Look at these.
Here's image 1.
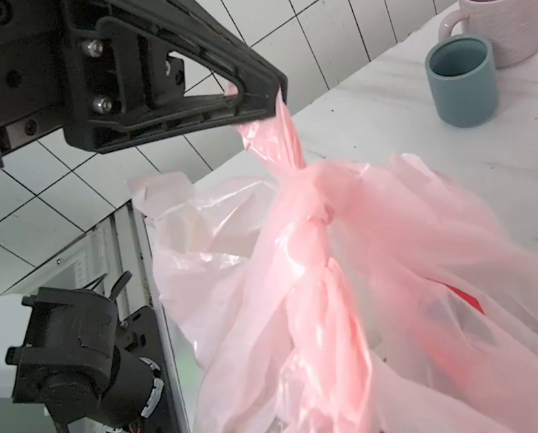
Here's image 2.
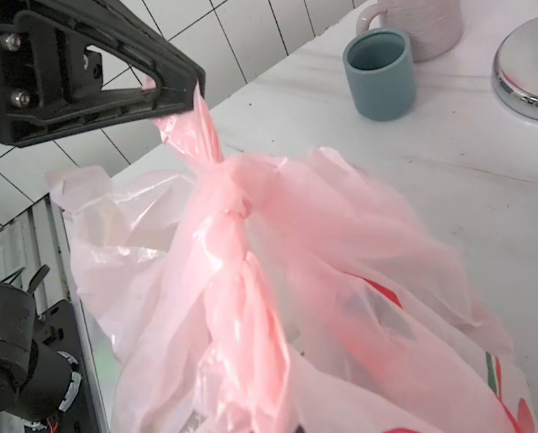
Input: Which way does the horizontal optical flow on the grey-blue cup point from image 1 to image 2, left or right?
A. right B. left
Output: B. left
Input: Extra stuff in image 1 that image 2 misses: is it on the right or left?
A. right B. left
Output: B. left
